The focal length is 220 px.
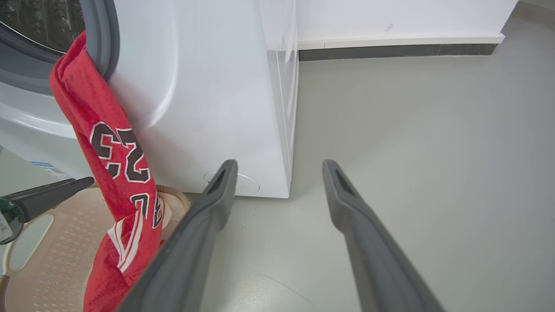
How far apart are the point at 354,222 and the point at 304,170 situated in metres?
0.46

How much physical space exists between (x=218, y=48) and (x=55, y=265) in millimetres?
507

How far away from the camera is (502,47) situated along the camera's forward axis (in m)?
0.73

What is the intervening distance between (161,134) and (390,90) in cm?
66.1

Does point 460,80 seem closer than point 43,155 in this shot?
No

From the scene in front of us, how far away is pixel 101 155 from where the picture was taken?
291 mm

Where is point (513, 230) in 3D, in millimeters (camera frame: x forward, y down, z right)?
(401, 148, 463)

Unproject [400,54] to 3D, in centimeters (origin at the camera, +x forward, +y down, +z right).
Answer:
(75.4, -36.3, 43.9)

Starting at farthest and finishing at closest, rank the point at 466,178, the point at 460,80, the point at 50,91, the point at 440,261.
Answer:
1. the point at 460,80
2. the point at 466,178
3. the point at 440,261
4. the point at 50,91

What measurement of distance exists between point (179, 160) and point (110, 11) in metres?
0.23

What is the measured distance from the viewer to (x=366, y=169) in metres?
0.52

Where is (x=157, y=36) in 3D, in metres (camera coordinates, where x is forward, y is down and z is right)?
(0.212, -0.122, -0.122)

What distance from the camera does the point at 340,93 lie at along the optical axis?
2.282 ft

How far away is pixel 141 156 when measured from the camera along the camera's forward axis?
30.4 cm

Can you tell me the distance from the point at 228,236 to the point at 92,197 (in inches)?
11.26

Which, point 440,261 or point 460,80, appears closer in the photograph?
point 440,261

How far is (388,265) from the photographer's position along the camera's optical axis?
63 mm

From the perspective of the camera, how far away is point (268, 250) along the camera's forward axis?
1.446 feet

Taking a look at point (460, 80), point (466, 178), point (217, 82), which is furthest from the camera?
point (460, 80)

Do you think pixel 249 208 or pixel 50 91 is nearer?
pixel 50 91

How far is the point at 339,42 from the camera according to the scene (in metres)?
0.75

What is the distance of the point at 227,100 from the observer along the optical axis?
25.1 cm

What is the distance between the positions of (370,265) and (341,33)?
2.717ft
